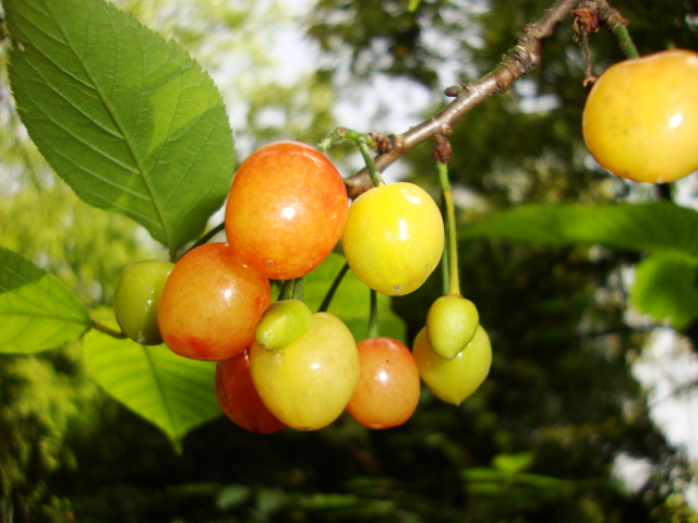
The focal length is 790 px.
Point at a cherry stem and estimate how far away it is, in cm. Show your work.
Pixel: (449, 230)
Edges: (442, 161), (457, 294)
Apparent span = √((457 − 442)² + (294 − 161)²) = 134 px
True span ≈ 2.2 cm
Depth = focal length × true span ÷ apparent span = 790 × 2.2 ÷ 134 = 13.0 cm
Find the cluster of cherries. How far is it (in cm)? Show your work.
Pixel: (288, 331)
Edges: (124, 269), (488, 338)
Apparent span = √((488 − 124)² + (338 − 269)²) = 370 px
True span ≈ 5.0 cm
Depth = focal length × true span ÷ apparent span = 790 × 5.0 ÷ 370 = 10.7 cm
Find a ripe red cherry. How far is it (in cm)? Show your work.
Pixel: (285, 209)
Edges: (268, 277), (301, 143)
Apparent span = √((301 − 268)² + (277 − 143)²) = 138 px
True span ≈ 1.8 cm
Depth = focal length × true span ÷ apparent span = 790 × 1.8 ÷ 138 = 10.3 cm
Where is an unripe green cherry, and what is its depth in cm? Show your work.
Pixel: (141, 300)
Edges: (136, 341), (146, 259)
Apparent span = √((146 − 136)² + (341 − 259)²) = 83 px
True span ≈ 1.2 cm
Depth = focal length × true span ÷ apparent span = 790 × 1.2 ÷ 83 = 11.4 cm
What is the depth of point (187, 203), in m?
0.129
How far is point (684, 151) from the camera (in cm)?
10.4
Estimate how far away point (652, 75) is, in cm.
10.5
